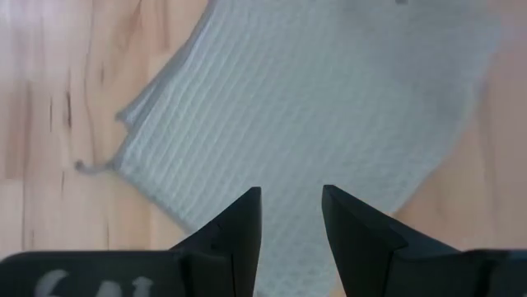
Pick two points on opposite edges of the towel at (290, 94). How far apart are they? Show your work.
Physical size ≈ 18.6 cm
Opposite edges: (201, 20), (410, 193)
Size in the image = √((410 - 201)² + (193 - 20)²) = 271 px
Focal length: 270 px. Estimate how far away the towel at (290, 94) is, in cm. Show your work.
Depth = focal length × physical size / size in the image = 270 × 18.6 / 271 = 18.5 cm
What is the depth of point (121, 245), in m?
0.203
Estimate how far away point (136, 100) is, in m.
0.209
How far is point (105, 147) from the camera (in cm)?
21.3
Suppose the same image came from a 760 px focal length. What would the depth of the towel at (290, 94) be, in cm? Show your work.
Depth = focal length × physical size / size in the image = 760 × 18.6 / 271 = 52.2 cm
